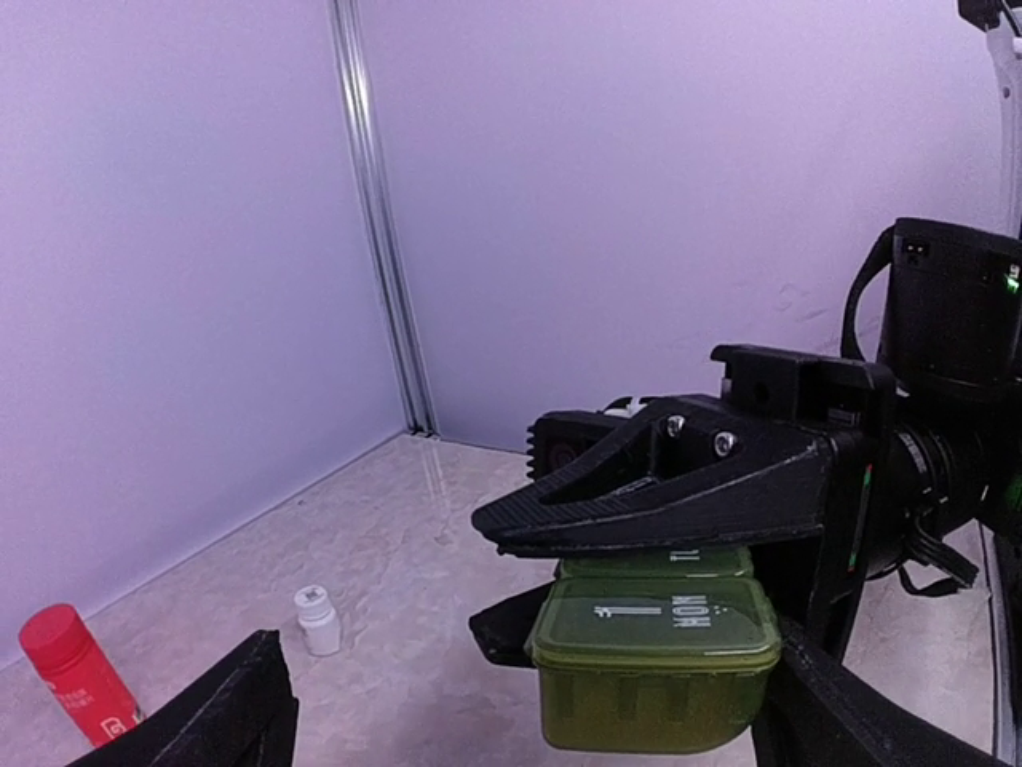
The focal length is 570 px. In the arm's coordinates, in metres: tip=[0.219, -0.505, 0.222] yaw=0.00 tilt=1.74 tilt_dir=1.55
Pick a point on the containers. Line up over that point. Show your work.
Containers: at (653, 659)
Going straight down, the gripper lands at: (519, 664)
Error right in the image ≈ 0.022 m
Error up in the image ≈ -0.012 m
Image right, in the arm's axes = (cos(yaw), sin(yaw)) = (cos(0.00), sin(0.00)) = (1.000, 0.000)
Image up, in the arm's axes = (-sin(yaw), cos(yaw)) = (0.000, 1.000)
Move = error right × image right + error up × image up = 0.022 × (1.000, 0.000) + (-0.012) × (0.000, 1.000) = (0.022, -0.012) m
Goal = tip + move = (0.219, -0.505) + (0.022, -0.012) = (0.241, -0.517) m
Length of the move = √(0.022² + (-0.012)²) = 0.025 m
Lined up to begin with (within 0.02 m)? 0.025 ≥ 0.02, so no
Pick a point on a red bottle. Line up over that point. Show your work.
Red bottle: at (72, 673)
Going straight down, the gripper lands at: (519, 664)
Error right in the image ≈ -0.307 m
Error up in the image ≈ 0.112 m
Image right, in the arm's axes = (cos(yaw), sin(yaw)) = (cos(0.00), sin(0.00)) = (1.000, 0.000)
Image up, in the arm's axes = (-sin(yaw), cos(yaw)) = (0.000, 1.000)
Move = error right × image right + error up × image up = -0.307 × (1.000, 0.000) + 0.112 × (0.000, 1.000) = (-0.307, 0.112) m
Goal = tip + move = (0.219, -0.505) + (-0.307, 0.112) = (-0.088, -0.393) m
Length of the move = √((-0.307)² + 0.112²) = 0.327 m
Lined up to begin with (within 0.02 m)? 0.327 ≥ 0.02, so no
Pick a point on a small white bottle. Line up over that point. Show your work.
Small white bottle: at (316, 617)
Going straight down, the gripper lands at: (519, 664)
Error right in the image ≈ -0.169 m
Error up in the image ≈ 0.230 m
Image right, in the arm's axes = (cos(yaw), sin(yaw)) = (cos(0.00), sin(0.00)) = (1.000, 0.000)
Image up, in the arm's axes = (-sin(yaw), cos(yaw)) = (0.000, 1.000)
Move = error right × image right + error up × image up = -0.169 × (1.000, 0.000) + 0.230 × (0.000, 1.000) = (-0.169, 0.230) m
Goal = tip + move = (0.219, -0.505) + (-0.169, 0.230) = (0.050, -0.275) m
Length of the move = √((-0.169)² + 0.230²) = 0.285 m
Lined up to begin with (within 0.02 m)? 0.285 ≥ 0.02, so no
